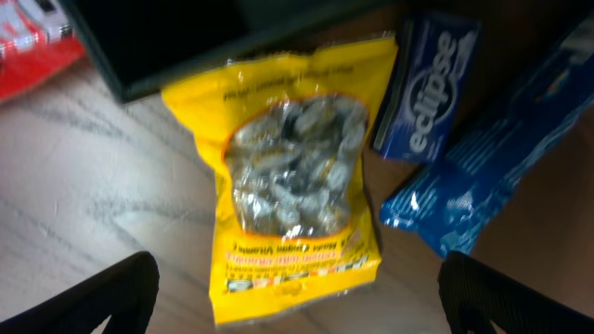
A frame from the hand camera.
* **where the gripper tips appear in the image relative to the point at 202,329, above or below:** Above.
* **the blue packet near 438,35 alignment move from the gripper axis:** Right: 7.1 centimetres, then up: 6.8 centimetres.
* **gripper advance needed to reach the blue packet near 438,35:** 9.1 centimetres.
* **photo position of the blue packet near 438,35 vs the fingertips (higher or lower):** Higher.
